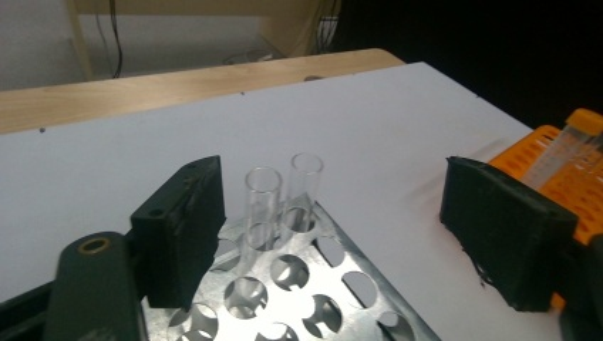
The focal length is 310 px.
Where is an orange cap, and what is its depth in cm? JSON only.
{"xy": [585, 120], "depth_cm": 21.8}
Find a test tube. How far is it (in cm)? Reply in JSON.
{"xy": [305, 171], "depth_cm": 14.1}
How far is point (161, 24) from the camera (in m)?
1.995
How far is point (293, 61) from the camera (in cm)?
52.1
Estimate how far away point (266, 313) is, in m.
0.128
